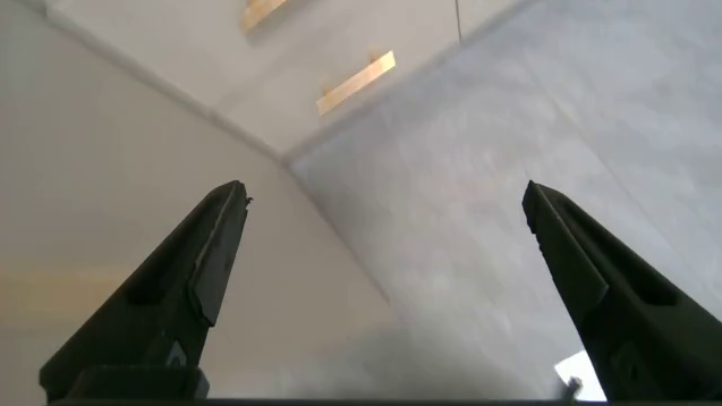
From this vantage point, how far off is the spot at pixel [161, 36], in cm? Close to 41.7 cm.
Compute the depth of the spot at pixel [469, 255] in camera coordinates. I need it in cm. Approximately 69.5 cm.
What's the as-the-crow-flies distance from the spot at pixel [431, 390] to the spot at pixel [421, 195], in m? approx 0.363 m
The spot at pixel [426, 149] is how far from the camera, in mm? I'd estimate 771 mm.
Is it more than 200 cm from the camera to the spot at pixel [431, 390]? Nope
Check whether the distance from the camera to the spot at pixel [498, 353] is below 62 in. Yep
